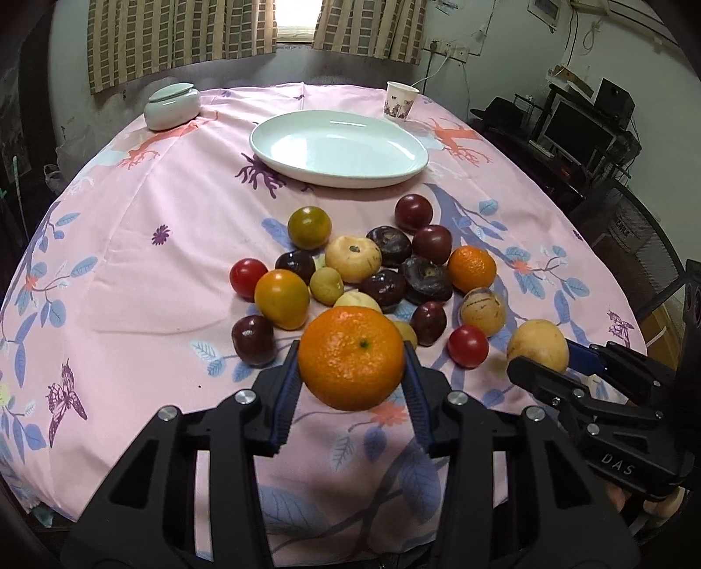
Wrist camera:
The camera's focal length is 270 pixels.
The width across the small orange at [351, 350] works out to 4 cm.
In terms of distance to the camera, between the paper cup and the small orange at [351, 350] the larger belongs to the paper cup.
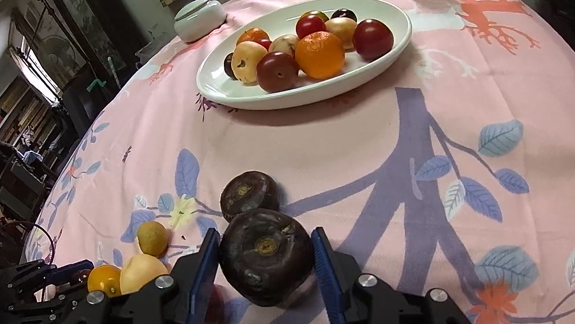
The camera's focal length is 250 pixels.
The width across the larger dark fruit at [267, 258] works out to 4 cm.
In terms of distance to the camera, between the plate and the larger dark fruit at [267, 258] the larger belongs to the plate.
